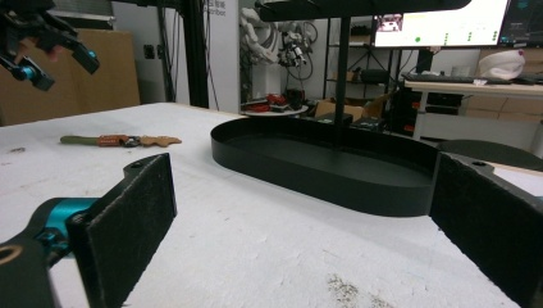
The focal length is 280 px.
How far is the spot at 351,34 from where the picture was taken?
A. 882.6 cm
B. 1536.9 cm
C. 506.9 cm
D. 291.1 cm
D. 291.1 cm

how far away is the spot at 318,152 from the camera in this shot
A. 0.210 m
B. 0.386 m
B. 0.386 m

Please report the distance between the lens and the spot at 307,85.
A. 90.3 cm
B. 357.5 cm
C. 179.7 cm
B. 357.5 cm

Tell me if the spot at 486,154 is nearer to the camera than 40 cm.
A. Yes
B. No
B. No

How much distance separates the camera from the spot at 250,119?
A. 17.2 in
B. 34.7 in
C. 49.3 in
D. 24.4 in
A. 17.2 in

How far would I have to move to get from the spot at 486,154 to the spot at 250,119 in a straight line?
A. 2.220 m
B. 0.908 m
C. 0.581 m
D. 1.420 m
B. 0.908 m

